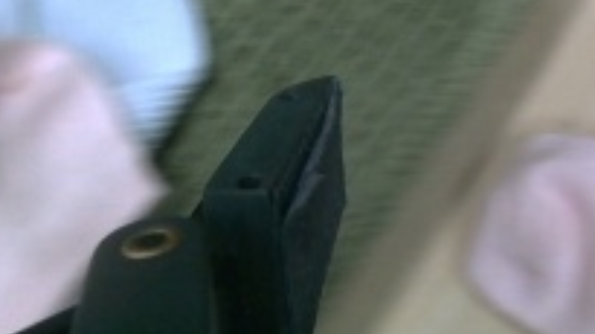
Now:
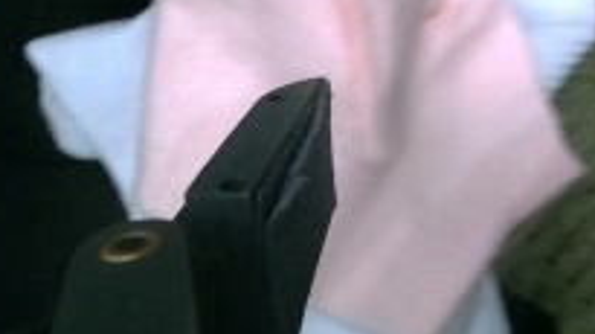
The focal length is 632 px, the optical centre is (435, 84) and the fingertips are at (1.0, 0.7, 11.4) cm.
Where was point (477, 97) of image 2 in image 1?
[63, 149]
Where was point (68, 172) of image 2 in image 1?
out of view
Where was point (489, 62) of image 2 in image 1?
[74, 118]
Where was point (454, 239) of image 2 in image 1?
[46, 269]
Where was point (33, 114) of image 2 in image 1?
out of view
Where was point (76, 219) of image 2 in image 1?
out of view
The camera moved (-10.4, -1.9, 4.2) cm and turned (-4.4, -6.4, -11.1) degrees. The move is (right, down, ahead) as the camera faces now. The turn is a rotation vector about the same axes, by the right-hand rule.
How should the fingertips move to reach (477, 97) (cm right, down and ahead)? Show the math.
Match in image 1: (63, 149)
Lens distortion: small
Corrected for the turn = (63, 149) rotated by (4.4, 6.4, 11.1) degrees = (152, 36)
Parallax in x = 152 - 477 = -325 px
Pixels from centre = 152 - 435 = -283 px
Depth = (focal length × move right - pixels from centre × move ahead) / parallax = (632 × (-10.4) - (-283) × 4.2) / (-325) = (-6572.8 - (-1188.6)) / (-325) = -5384.2 / (-325) = 16.6 cm
Right of the camera = (x - centre x) × depth / focal length = (477 - 435) × 16.6 / 632 = 1.1 cm
Down from the camera = (y - centre y) × depth / focal length = (97 - 84) × 16.6 / 632 = 0.3 cm
From the fingertips = (right, down, depth) - fingertips = (1.1, 0.3, 16.6) - (1.0, 0.7, 11.4) = (0.1, -0.4, 5.2) cm
Would closing now pinch that exact spot? no
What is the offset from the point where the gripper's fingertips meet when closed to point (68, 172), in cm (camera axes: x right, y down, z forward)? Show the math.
Match in image 1: out of view, so can't triangulate
Depth ≈ 15.7 cm
Right of the camera = (x - centre x) × depth / focal length = (68 - 435) × 15.7 / 632 = -9.1 cm
Down from the camera = (y - centre y) × depth / focal length = (172 - 84) × 15.7 / 632 = 2.2 cm
From the fingertips = (right, down, depth) - fingertips = (-9.1, 2.2, 15.7) - (1.0, 0.7, 11.4) = (-10.1, 1.5, 4.3) cm
Would closing now pinch that exact spot? no
